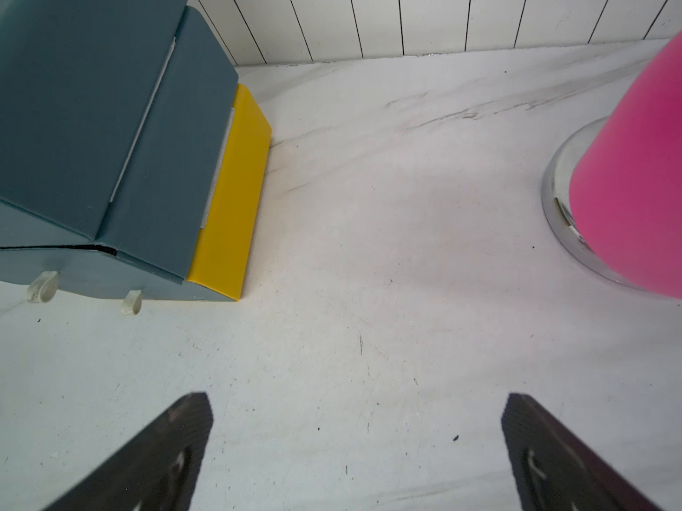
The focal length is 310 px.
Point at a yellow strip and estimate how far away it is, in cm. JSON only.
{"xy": [224, 238], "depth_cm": 28.3}
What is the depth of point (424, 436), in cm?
23.6
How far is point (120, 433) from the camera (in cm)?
28.8
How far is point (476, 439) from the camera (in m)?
0.228
